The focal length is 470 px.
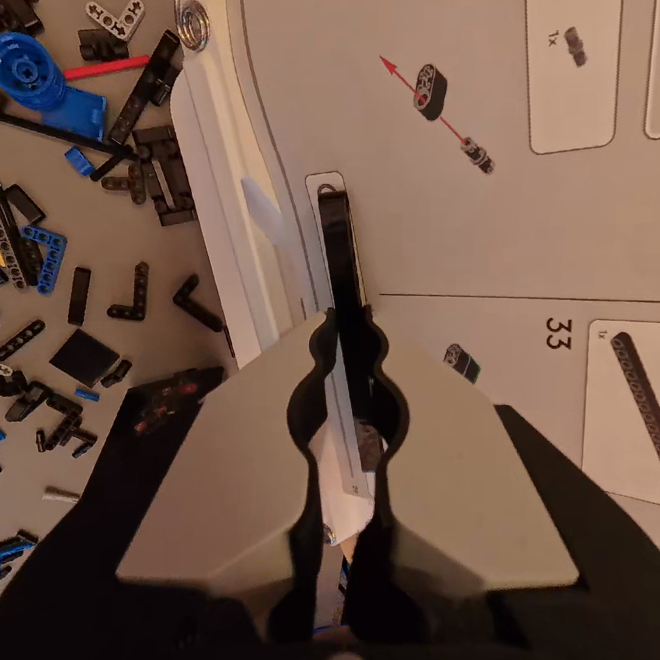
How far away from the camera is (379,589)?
0.464 feet

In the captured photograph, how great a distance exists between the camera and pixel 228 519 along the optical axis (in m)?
0.070

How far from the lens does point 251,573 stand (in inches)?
2.52

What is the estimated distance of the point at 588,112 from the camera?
100mm

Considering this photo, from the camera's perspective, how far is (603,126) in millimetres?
99

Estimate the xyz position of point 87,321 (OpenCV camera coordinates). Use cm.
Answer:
(-16.5, -0.3, 33.1)

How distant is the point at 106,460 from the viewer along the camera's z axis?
0.264 meters

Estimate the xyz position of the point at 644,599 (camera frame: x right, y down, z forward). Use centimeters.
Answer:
(4.1, 3.6, 5.7)

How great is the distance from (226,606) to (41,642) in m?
0.022

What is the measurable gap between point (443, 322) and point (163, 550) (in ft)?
0.326

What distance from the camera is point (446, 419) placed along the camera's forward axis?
0.089m

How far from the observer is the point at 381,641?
0.129 meters

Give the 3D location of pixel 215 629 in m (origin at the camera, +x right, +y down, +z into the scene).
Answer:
(-0.014, 0.037, 0.055)

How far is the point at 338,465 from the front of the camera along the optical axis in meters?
0.189
